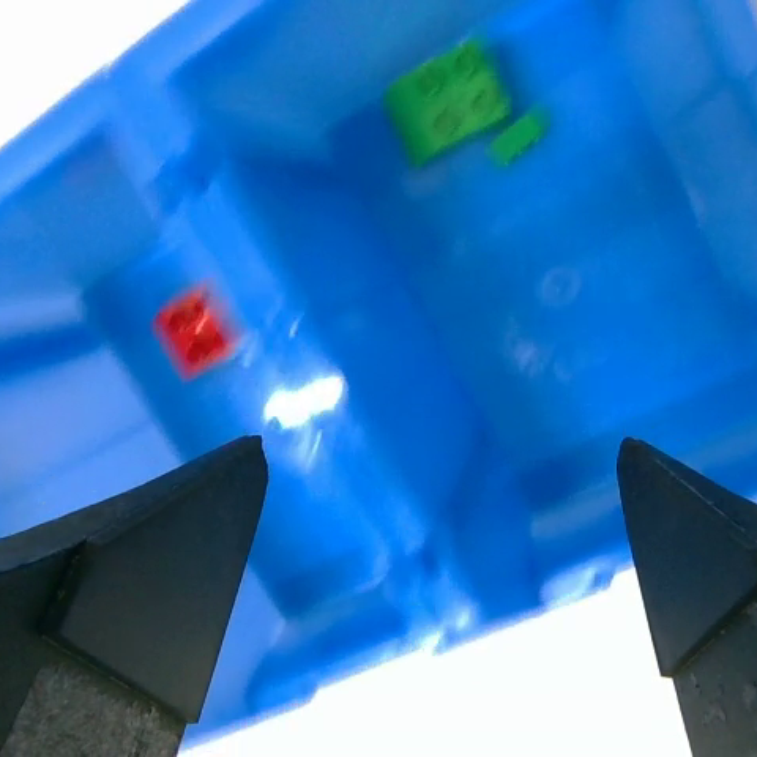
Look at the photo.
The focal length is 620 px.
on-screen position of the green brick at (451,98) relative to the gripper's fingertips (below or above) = above
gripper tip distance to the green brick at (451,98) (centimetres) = 16.2
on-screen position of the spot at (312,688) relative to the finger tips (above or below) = below
